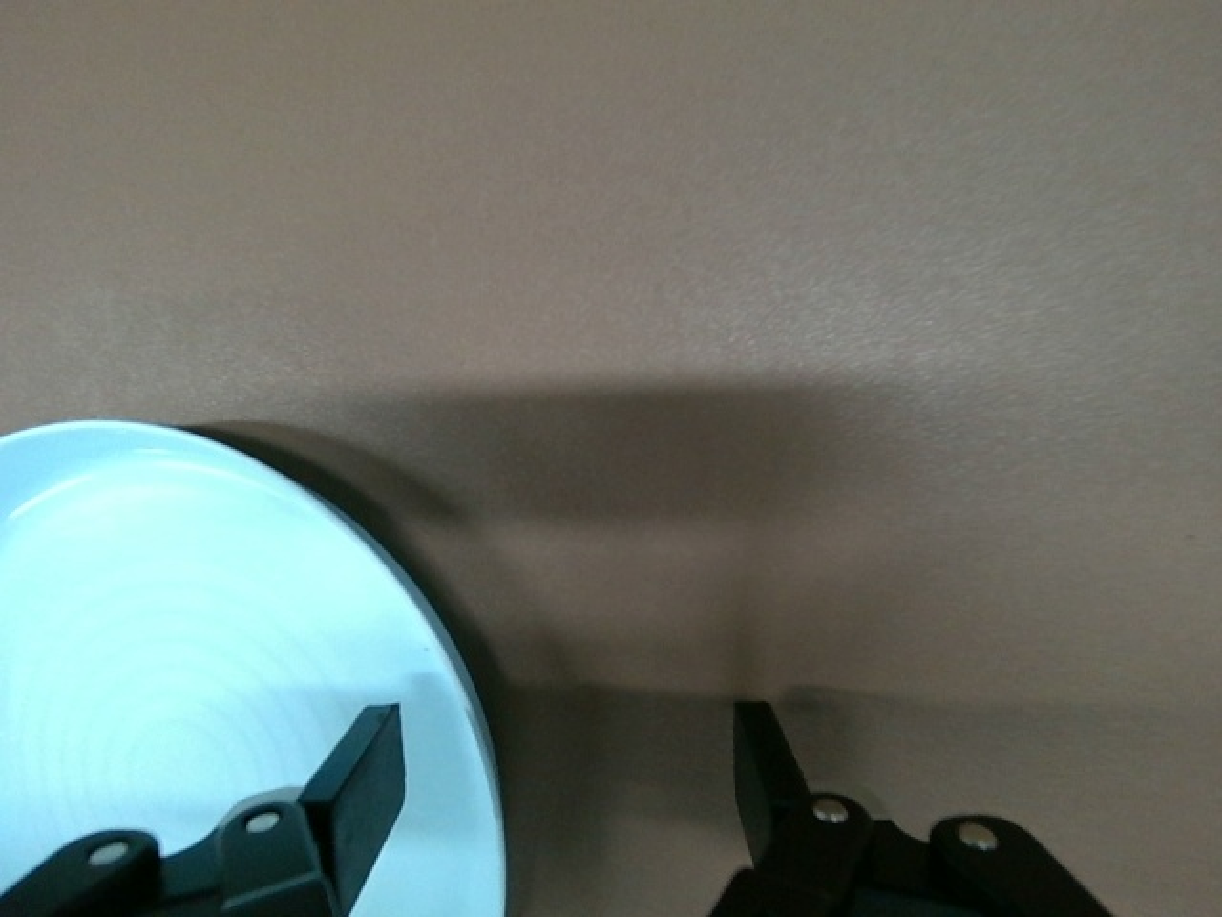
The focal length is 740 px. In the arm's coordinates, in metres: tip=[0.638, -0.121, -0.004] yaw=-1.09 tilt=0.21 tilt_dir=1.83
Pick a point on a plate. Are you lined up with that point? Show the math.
Plate: pixel (201, 621)
Spot straight below the gripper: (569, 727)
Gap right in the image ~ -0.086 m
Gap up in the image ~ 0.023 m
Image right, in the arm's axes = (cos(yaw), sin(yaw)) = (cos(-1.09), sin(-1.09)) = (0.462, -0.887)
Image up, in the arm's axes = (-sin(yaw), cos(yaw)) = (0.887, 0.462)
Move = gap right * image right + gap up * image up = -0.086 * (0.462, -0.887) + 0.023 * (0.887, 0.462) = (-0.019, 0.087) m
Goal = tip + move = (0.638, -0.121) + (-0.019, 0.087) = (0.619, -0.034) m
Distance to move = sqrt((-0.019)**2 + 0.087**2) = 0.089 m
Lined up (within 0.02 m)? 0.089 >= 0.02, so no
